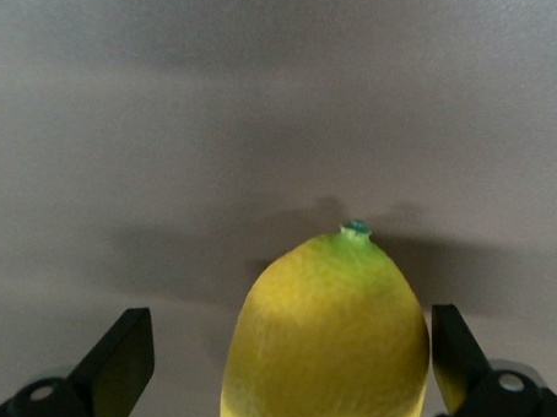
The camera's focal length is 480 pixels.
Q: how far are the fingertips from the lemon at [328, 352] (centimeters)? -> 4.4 cm
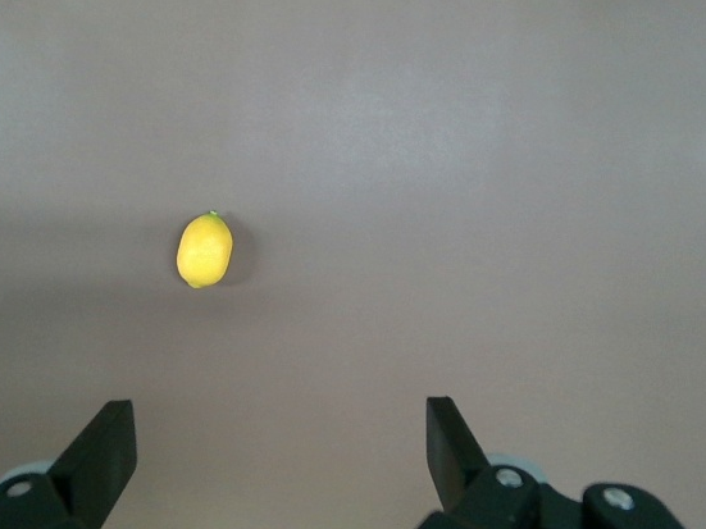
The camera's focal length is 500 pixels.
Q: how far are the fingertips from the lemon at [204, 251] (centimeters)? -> 42.0 cm
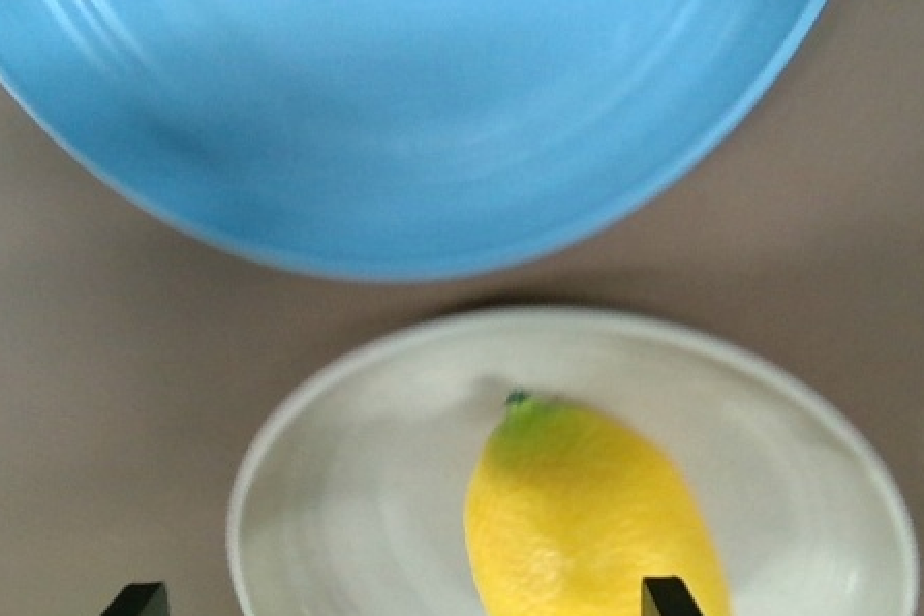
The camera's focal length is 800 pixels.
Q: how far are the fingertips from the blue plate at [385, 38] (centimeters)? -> 12.2 cm
